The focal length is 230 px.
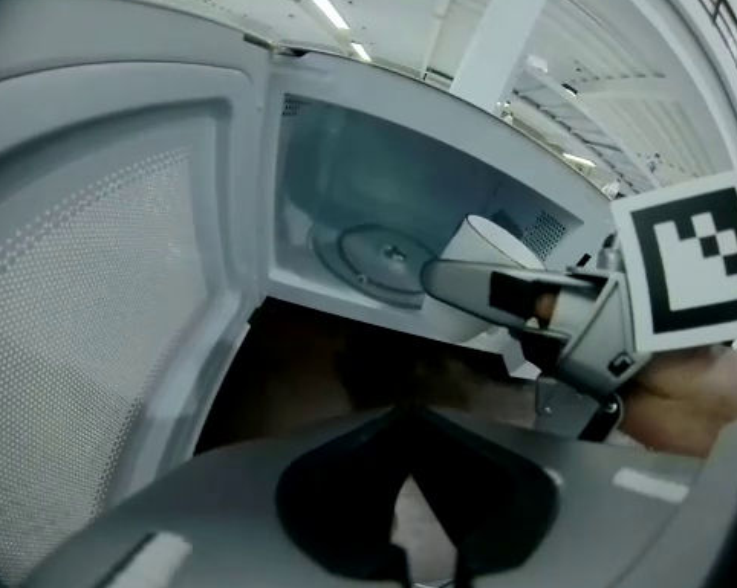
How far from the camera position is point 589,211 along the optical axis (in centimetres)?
13.9

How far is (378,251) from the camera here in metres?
0.33

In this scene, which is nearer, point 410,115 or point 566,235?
point 410,115

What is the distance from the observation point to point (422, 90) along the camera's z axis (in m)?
0.12

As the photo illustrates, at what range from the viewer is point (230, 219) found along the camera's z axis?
6.05 inches

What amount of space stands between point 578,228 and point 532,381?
8.97 inches

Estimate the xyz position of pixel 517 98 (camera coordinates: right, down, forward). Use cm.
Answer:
(99.0, -142.9, 113.9)

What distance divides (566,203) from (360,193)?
32.9 centimetres

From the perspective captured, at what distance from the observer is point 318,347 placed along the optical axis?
0.24 m

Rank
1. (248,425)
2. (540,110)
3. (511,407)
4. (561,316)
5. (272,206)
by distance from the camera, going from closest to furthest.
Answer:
(561,316)
(248,425)
(272,206)
(511,407)
(540,110)

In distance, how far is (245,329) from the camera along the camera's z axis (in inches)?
8.65

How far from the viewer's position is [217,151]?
0.372 ft

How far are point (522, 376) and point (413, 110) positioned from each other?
0.32m

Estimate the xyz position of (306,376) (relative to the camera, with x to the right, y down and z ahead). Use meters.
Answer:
(-0.059, 0.077, 0.210)

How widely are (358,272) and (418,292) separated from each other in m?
0.08

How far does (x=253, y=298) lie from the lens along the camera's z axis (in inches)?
8.89
